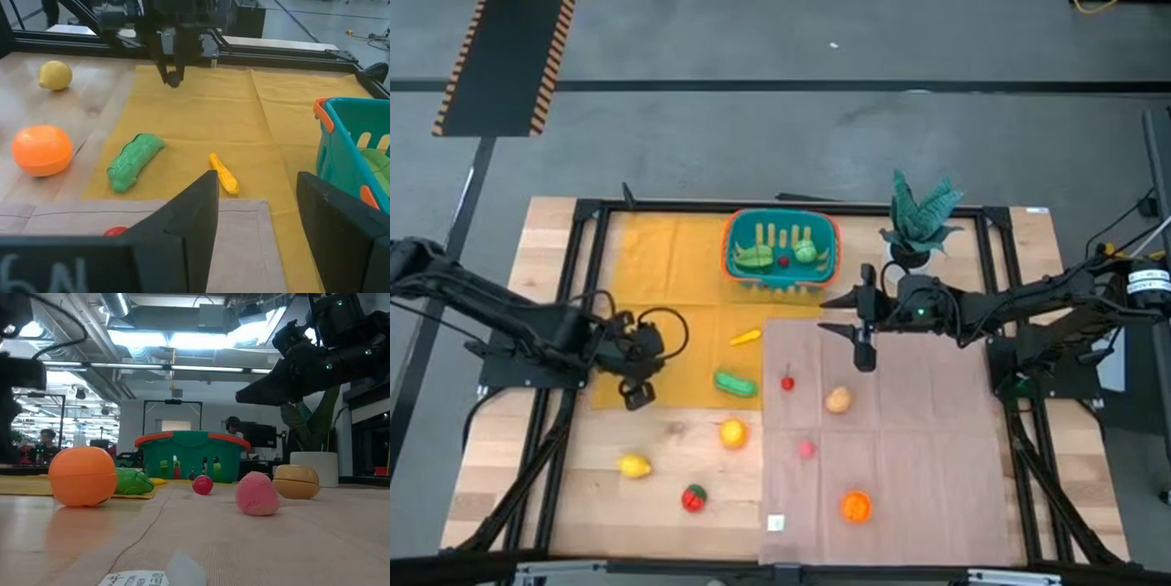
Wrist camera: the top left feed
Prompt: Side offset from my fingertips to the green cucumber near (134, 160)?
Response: left: 11.3 centimetres

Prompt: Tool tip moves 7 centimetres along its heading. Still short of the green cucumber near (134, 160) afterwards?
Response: yes

